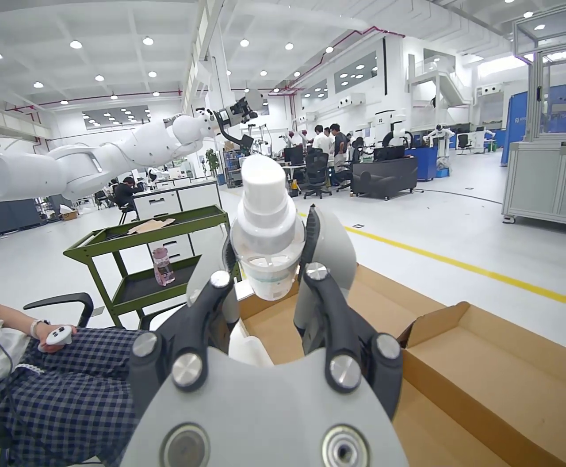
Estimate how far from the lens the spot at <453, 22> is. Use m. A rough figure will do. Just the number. 2.7
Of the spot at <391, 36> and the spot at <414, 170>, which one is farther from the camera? spot at <391, 36>
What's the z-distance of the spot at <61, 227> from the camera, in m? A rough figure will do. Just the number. 4.3
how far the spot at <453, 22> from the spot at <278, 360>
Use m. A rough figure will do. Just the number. 4.8
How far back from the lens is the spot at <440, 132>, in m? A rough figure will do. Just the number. 3.7
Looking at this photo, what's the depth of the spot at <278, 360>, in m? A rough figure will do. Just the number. 0.4
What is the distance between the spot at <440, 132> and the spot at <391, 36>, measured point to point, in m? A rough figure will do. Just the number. 2.2
